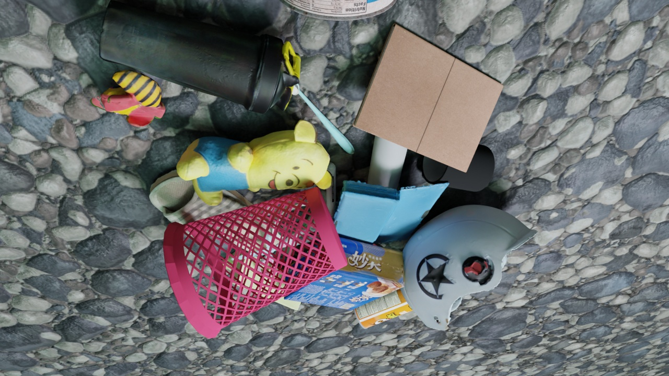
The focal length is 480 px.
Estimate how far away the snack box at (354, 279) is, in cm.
90.6
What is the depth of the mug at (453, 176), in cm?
79.4
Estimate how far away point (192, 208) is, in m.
0.797
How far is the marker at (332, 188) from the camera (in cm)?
83.0
